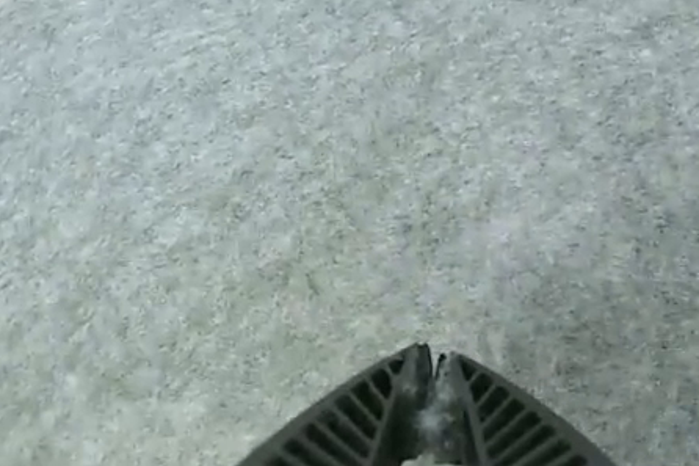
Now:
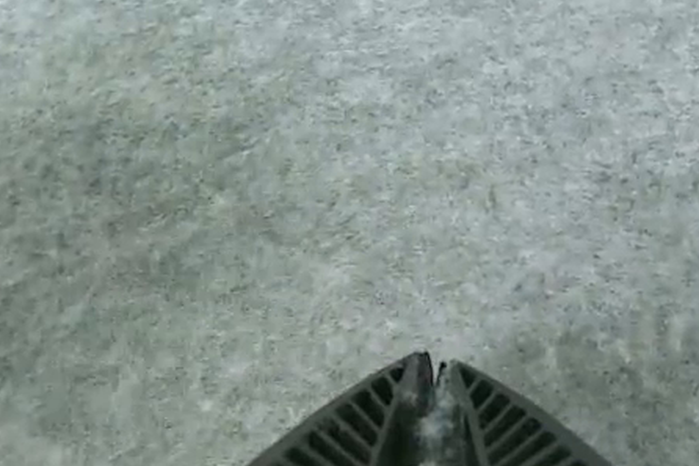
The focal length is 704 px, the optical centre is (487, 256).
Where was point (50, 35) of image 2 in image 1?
out of view
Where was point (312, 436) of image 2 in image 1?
on the gripper
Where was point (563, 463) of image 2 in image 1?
on the gripper
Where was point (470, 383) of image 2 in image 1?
on the gripper
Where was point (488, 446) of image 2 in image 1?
on the gripper
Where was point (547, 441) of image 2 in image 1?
on the gripper
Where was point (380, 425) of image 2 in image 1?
on the gripper
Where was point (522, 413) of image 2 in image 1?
on the gripper
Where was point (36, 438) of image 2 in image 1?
out of view
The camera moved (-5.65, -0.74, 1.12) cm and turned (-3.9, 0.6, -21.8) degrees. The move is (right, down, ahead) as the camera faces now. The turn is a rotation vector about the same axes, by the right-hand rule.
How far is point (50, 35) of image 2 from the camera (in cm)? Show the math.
Same point in image 1: out of view, so can't triangulate
Depth by eye: about 25.2 cm
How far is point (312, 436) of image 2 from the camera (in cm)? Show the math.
Same point in image 1: it moves with the camera, so can't triangulate
Depth by eye: about 11.1 cm
